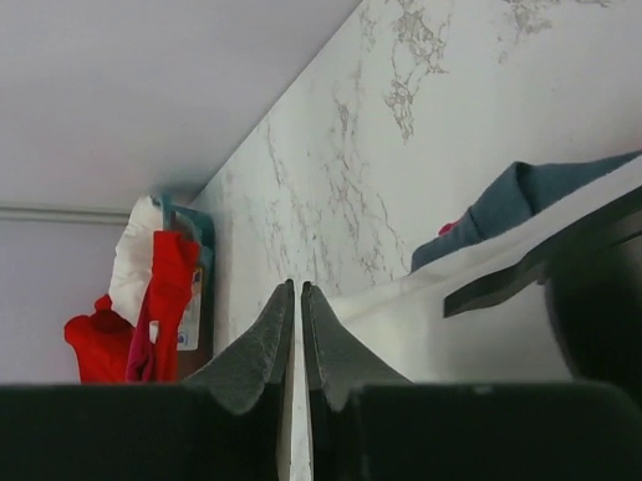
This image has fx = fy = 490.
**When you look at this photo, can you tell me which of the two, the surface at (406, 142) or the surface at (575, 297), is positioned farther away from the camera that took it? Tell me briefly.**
The surface at (406, 142), it's more distant.

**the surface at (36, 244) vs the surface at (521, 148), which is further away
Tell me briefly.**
The surface at (36, 244) is further away.

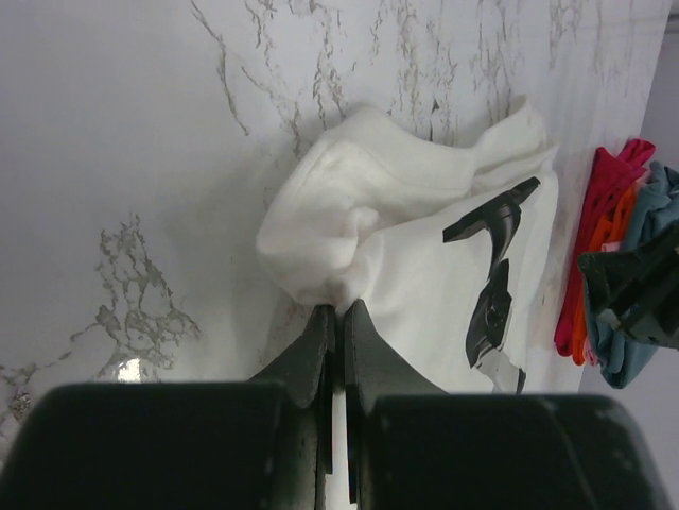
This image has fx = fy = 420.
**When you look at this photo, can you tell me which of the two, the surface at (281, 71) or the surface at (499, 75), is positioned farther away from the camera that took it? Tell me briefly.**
The surface at (499, 75), it's more distant.

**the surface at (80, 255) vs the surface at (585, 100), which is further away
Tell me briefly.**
The surface at (585, 100) is further away.

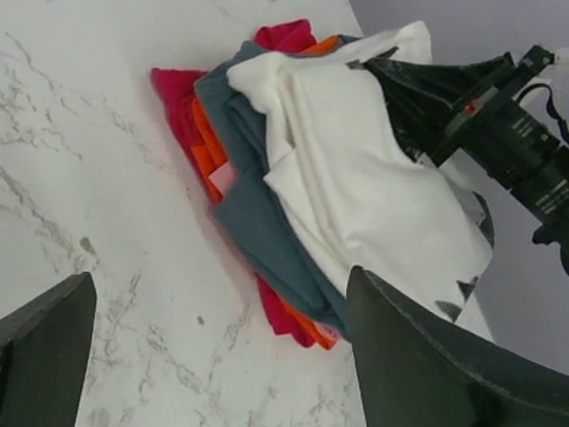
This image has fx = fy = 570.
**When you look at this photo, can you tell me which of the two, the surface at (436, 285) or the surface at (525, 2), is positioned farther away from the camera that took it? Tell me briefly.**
The surface at (525, 2), it's more distant.

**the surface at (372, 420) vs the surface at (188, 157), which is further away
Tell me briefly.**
The surface at (188, 157) is further away.

